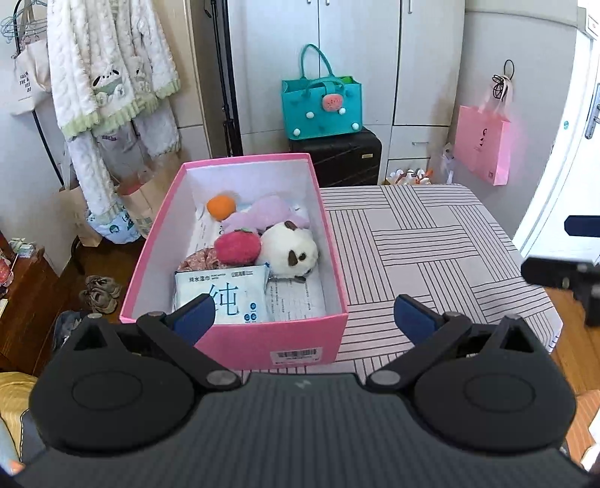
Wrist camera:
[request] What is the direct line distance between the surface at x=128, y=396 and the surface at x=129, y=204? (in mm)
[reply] 1141 mm
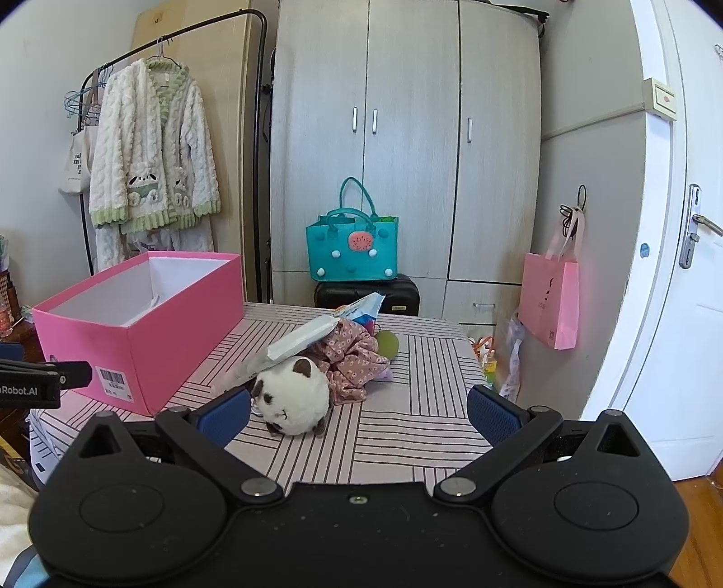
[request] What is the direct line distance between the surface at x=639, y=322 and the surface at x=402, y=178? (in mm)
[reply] 917 mm
